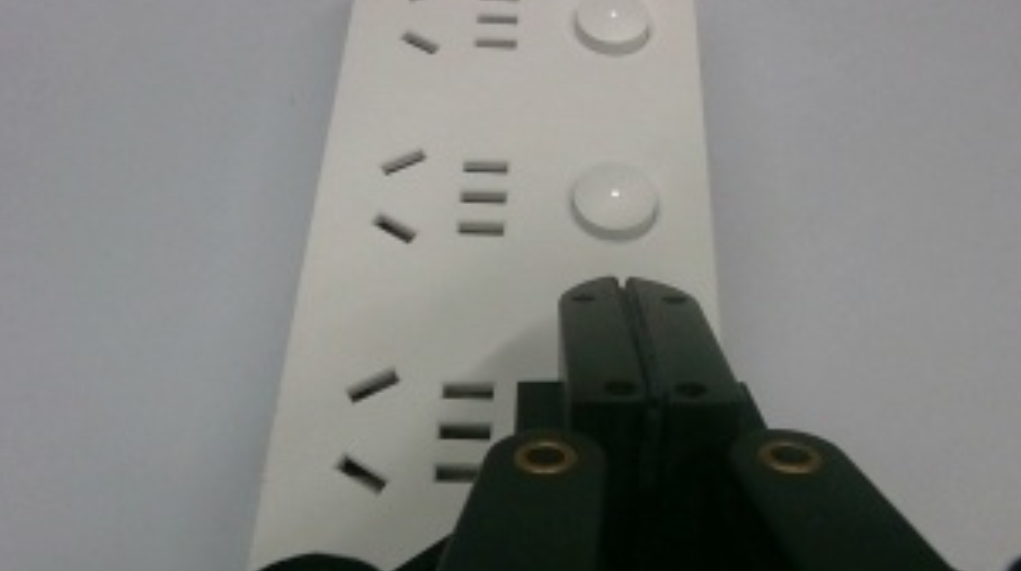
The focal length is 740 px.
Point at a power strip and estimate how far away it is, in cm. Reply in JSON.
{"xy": [515, 187], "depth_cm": 12.8}
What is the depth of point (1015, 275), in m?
0.16
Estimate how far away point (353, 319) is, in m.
0.12
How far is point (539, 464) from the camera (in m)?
0.08
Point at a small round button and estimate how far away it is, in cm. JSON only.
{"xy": [613, 18], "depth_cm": 14.4}
